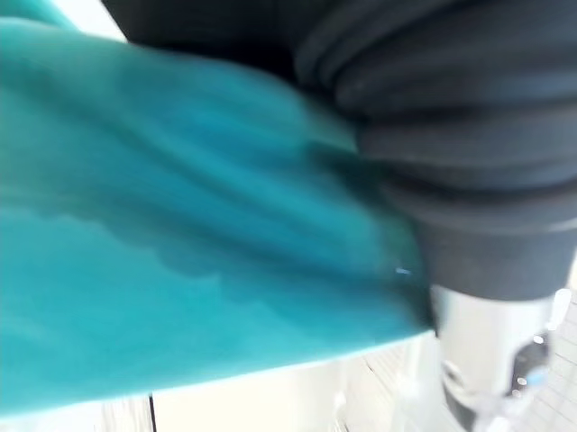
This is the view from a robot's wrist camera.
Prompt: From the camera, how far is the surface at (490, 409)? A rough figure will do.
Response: About 3 inches

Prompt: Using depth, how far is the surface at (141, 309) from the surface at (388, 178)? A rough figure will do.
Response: About 3 inches

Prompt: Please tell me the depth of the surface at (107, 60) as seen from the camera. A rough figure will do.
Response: About 3 inches

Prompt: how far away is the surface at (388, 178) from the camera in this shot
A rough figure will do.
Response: About 3 inches

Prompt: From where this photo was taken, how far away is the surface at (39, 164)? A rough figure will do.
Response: About 3 inches

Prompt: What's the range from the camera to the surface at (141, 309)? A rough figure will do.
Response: About 3 inches

